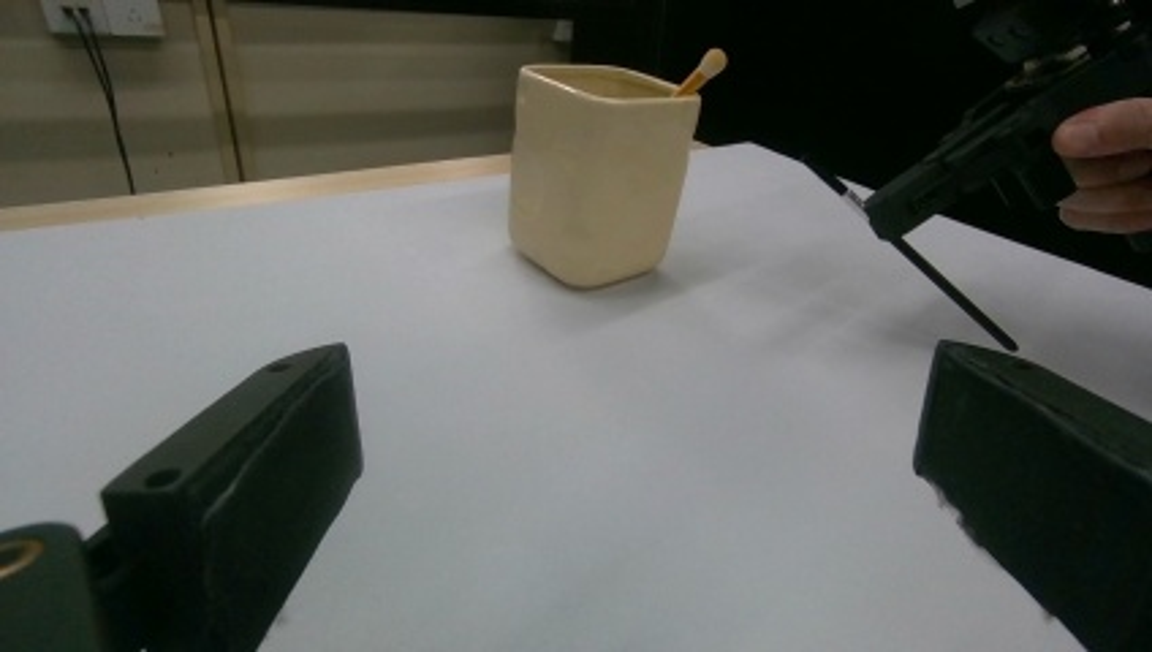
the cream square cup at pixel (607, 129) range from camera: 29.1 centimetres.
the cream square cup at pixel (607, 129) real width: 10.0 centimetres.
